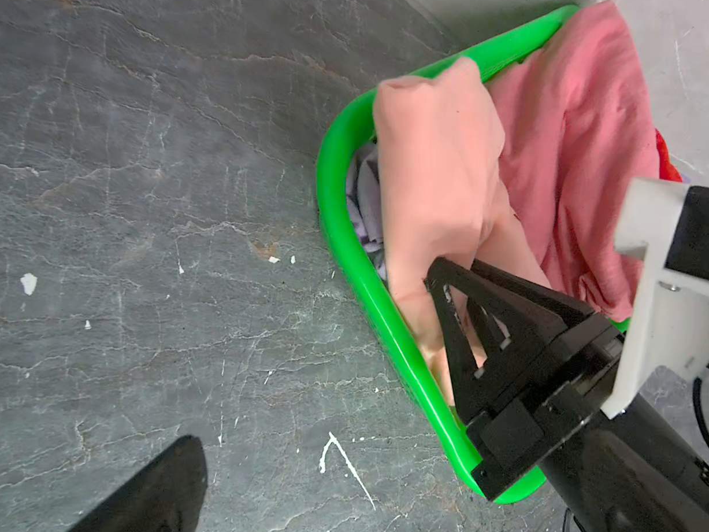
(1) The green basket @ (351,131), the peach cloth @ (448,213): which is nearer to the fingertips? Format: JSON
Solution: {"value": "peach cloth"}
